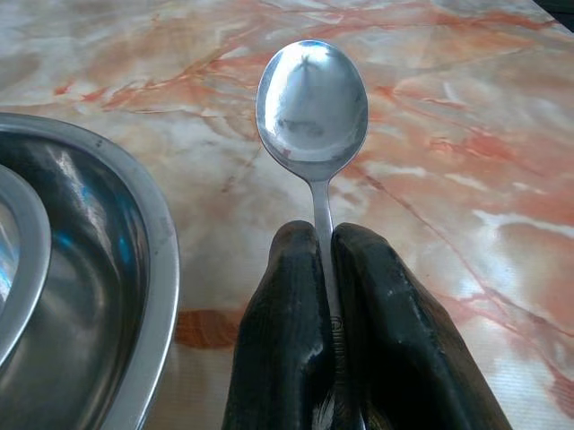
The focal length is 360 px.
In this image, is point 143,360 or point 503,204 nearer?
point 143,360

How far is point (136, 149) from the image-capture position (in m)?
0.212

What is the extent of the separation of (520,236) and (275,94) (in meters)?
0.139

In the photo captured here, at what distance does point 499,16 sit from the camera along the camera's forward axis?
1.304ft

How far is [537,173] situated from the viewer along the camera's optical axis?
0.214 meters

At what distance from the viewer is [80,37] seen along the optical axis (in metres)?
0.315

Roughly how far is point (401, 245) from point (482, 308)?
0.137 ft

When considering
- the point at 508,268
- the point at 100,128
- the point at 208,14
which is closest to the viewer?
the point at 508,268

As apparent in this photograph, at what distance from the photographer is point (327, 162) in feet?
0.421

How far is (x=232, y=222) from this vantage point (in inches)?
6.96

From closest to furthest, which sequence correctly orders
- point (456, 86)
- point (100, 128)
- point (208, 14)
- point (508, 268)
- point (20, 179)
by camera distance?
point (20, 179)
point (508, 268)
point (100, 128)
point (456, 86)
point (208, 14)

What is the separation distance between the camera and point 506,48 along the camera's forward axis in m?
0.338

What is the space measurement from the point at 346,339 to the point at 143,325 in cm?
5.0

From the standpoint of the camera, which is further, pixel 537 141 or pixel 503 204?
pixel 537 141

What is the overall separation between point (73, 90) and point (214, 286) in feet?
0.636

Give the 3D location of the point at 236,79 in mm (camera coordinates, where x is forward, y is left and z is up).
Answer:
(274, 39, 100)

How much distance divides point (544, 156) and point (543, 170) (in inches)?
0.61

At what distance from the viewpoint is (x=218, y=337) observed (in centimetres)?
13.7

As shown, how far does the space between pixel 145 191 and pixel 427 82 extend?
0.246 meters

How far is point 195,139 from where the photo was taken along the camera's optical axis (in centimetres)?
22.1

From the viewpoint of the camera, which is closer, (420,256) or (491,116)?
(420,256)

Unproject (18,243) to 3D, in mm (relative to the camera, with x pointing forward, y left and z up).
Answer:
(118, 88, -10)

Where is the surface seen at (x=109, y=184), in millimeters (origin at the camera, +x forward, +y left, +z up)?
(127, 62, 10)
